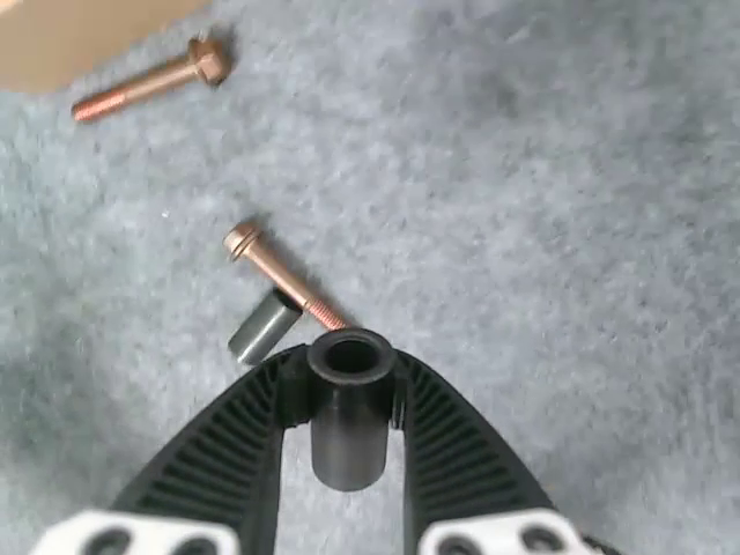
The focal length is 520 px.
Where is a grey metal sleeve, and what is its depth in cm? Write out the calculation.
Location: (275, 315)
Opposite edges: (237, 359), (289, 298)
Size in the image = √((289 − 237)² + (359 − 298)²) = 80 px
Actual size ≈ 3.8 cm
Depth = focal length × actual size / size in the image = 520 × 3.8 / 80 = 24.7 cm
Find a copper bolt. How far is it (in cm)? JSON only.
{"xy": [206, 64], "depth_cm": 21.3}
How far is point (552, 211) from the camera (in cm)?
22.6
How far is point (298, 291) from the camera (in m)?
0.235
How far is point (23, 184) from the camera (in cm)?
24.9
